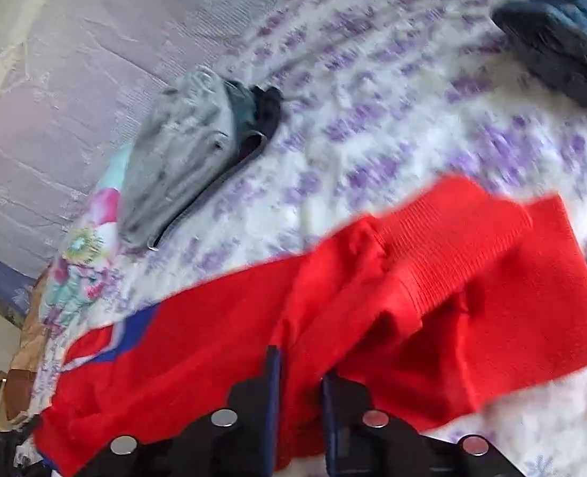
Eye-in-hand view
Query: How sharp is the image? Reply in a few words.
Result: Somewhat soft and blurry
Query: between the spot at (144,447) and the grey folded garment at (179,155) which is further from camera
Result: The grey folded garment at (179,155).
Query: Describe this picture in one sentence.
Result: A black two-fingered gripper is over a rumpled red piece of fabric on a white sheet with a purple floral pattern, with a stack of folded grey and dark cloth items behind it.
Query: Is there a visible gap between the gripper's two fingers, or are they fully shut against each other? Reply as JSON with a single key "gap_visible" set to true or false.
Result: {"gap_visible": true}
